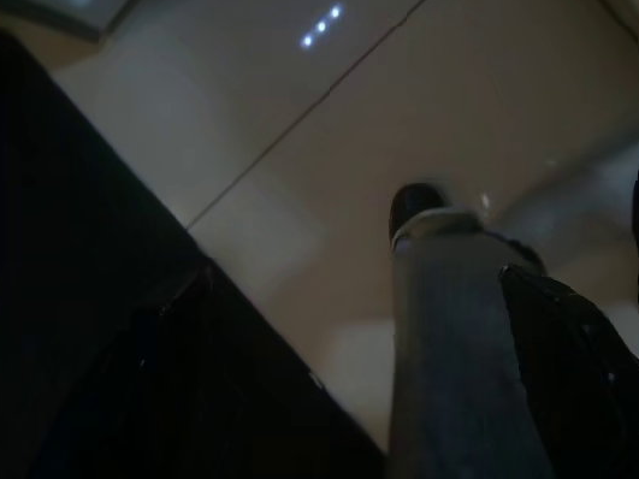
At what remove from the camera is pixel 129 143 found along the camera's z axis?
25.33 inches

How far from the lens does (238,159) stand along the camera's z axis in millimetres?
627

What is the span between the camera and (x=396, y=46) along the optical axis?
0.569m

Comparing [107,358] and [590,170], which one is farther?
[590,170]

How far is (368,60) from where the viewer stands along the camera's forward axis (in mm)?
577

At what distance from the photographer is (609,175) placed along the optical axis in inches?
21.25

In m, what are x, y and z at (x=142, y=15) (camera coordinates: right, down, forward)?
(-0.220, -0.280, 0.604)

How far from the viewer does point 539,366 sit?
91 millimetres

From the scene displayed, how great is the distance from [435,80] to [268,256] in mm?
301

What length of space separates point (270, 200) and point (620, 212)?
0.418 meters

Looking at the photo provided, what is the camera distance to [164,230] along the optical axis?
65.0 cm

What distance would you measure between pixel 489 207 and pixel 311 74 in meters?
0.270

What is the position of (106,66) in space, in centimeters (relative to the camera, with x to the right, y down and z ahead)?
(-27.5, -22.3, 62.8)

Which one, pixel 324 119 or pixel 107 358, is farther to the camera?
pixel 324 119

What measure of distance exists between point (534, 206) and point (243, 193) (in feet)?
1.179

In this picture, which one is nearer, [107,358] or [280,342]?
[107,358]

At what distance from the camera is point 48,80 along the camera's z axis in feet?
2.112

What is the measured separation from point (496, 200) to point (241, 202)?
0.319m

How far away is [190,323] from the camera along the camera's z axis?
9.5cm

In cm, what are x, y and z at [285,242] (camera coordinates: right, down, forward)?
(-4.4, 0.4, 63.1)

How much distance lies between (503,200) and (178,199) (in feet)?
1.354
